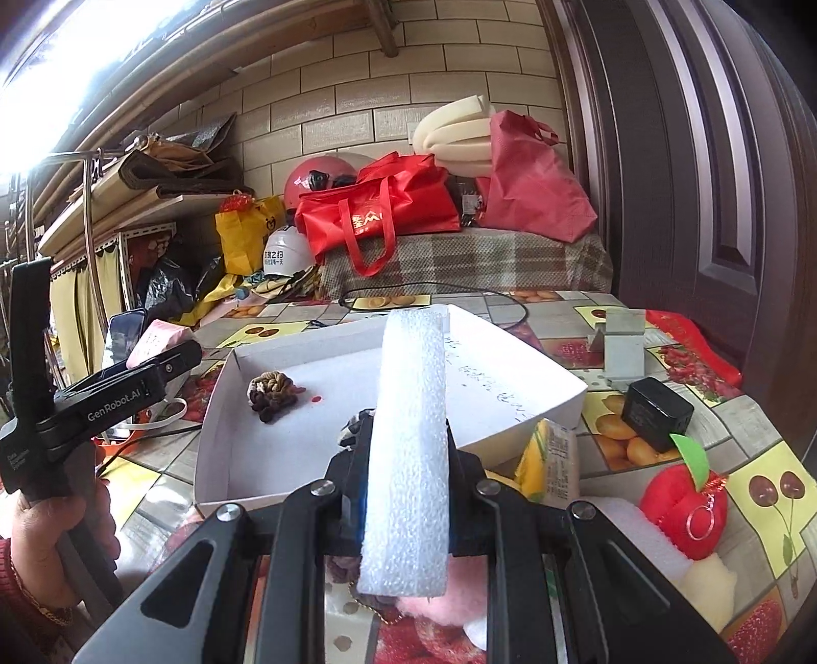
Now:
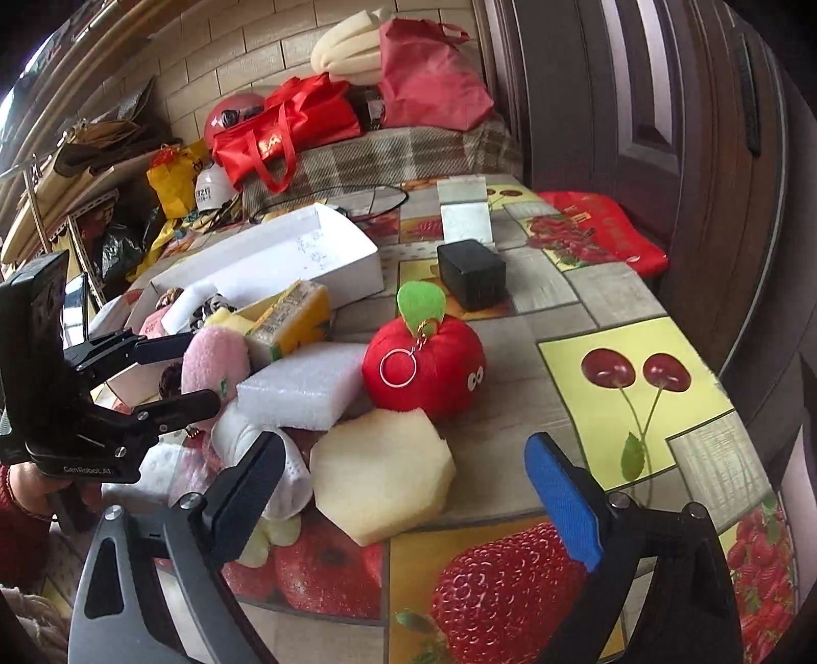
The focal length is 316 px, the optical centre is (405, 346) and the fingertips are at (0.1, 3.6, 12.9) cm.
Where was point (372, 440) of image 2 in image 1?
[704, 588]
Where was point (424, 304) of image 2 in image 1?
[698, 461]
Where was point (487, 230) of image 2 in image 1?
[641, 363]
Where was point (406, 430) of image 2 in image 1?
[708, 573]
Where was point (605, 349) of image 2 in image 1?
[758, 475]
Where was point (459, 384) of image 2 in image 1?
[724, 526]
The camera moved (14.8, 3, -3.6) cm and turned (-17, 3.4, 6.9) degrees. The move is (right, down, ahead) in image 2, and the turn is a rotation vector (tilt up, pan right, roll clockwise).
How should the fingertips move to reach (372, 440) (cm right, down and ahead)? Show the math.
In image 1: (704, 588)
Lens distortion: too large to triangulate
Estimated depth ~ 13.2 cm
Right of the camera ~ -1.4 cm
Down from the camera ~ 4.1 cm
From the fingertips = (right, down, depth) - fingertips = (-1.4, 4.1, 13.2) - (0.1, 3.6, 12.9) = (-1.5, 0.5, 0.3) cm
Would the fingertips close on that exact spot? yes
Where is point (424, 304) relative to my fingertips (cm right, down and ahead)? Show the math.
In image 1: (698, 461)
Lens distortion: too large to triangulate
Estimated depth ~ 16.2 cm
Right of the camera = (x - centre x) * depth / focal length = (424 - 405) * 16.2 / 316 = 1.0 cm
Down from the camera = (y - centre y) * depth / focal length = (304 - 346) * 16.2 / 316 = -2.2 cm
From the fingertips = (right, down, depth) - fingertips = (1.0, -2.2, 16.2) - (0.1, 3.6, 12.9) = (0.9, -5.8, 3.3) cm
Would the fingertips close on that exact spot? no
